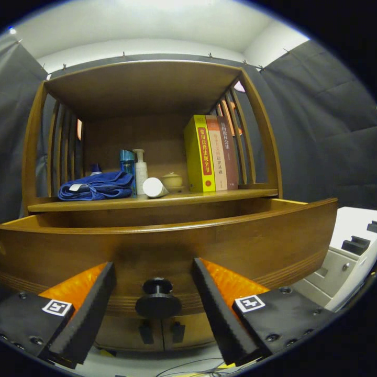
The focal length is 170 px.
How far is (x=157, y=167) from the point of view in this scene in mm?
653

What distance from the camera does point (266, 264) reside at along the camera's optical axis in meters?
0.171

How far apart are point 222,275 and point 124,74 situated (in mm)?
535

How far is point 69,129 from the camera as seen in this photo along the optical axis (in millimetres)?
453

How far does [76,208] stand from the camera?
26.1cm

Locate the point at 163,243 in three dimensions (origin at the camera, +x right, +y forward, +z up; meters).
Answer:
(-0.020, 0.145, -0.056)

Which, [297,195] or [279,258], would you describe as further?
[297,195]

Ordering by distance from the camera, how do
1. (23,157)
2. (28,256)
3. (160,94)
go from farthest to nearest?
(160,94) → (23,157) → (28,256)

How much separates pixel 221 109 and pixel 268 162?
335 mm

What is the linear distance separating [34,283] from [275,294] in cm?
24.9

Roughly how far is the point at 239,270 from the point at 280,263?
0.066 meters

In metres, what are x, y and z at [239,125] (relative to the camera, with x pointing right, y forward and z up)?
(0.175, 0.514, 0.235)

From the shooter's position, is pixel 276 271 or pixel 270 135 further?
pixel 270 135

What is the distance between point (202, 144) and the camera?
1.700 feet

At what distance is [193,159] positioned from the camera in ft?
1.925

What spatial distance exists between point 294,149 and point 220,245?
1.362m

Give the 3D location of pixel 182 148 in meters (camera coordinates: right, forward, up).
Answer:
(-0.018, 0.677, 0.185)

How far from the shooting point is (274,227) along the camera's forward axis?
0.561ft

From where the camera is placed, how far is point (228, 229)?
0.518 feet

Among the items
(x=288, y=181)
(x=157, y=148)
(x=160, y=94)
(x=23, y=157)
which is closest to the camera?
(x=23, y=157)

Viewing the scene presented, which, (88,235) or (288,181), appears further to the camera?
(288,181)

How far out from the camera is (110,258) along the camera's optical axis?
0.440ft

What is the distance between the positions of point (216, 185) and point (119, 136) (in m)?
0.445
